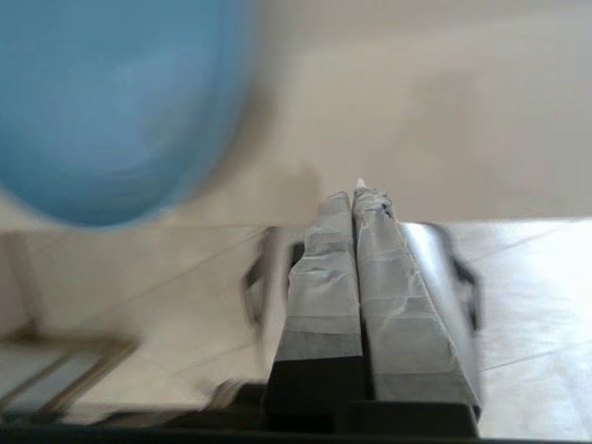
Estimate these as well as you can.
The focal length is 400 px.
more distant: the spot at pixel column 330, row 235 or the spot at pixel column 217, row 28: The spot at pixel column 217, row 28
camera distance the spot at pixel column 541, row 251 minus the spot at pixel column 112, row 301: -53.2cm
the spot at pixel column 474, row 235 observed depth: 104.0cm
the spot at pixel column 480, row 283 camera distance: 107.2cm
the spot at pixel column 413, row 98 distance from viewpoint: 16.8cm
